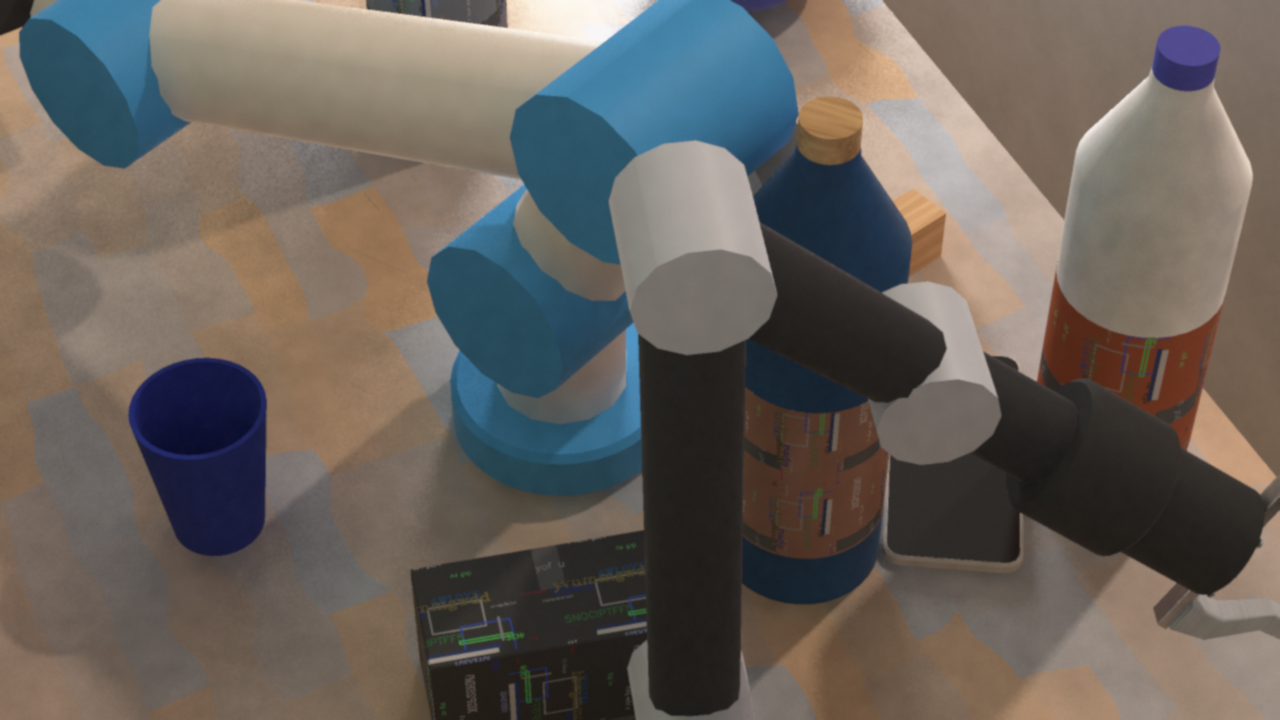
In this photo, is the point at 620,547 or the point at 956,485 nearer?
the point at 620,547

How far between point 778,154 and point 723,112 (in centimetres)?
39.5

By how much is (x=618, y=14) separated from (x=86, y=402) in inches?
18.55

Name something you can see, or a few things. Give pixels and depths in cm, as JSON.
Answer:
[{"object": "cup", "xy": [200, 422], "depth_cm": 137.7}, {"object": "box", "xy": [533, 631], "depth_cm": 124.6}]

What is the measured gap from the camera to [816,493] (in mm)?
1287

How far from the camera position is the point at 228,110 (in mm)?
1352

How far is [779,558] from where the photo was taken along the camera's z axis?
1.330 metres

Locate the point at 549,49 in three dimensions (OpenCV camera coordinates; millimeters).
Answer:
(-45, -154, 1238)

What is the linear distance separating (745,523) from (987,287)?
281mm

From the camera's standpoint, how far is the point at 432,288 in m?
1.356

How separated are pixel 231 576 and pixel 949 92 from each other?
588 mm

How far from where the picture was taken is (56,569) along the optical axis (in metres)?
1.372

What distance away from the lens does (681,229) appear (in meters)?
0.928

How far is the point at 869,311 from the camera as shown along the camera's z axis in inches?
40.83

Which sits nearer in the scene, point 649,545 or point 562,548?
point 649,545

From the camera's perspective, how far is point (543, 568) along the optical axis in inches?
50.14

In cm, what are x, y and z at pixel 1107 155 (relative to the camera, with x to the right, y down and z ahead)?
(23.0, -10.1, 123.0)
